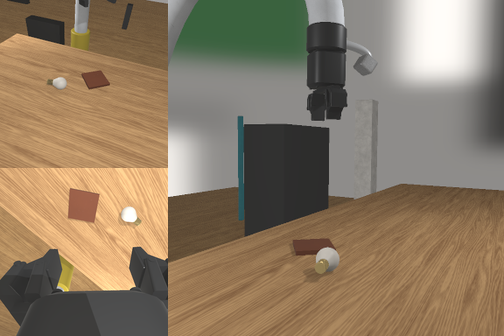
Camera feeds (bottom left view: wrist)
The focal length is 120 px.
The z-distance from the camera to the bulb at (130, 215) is 11.0 inches.
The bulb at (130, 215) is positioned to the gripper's right.
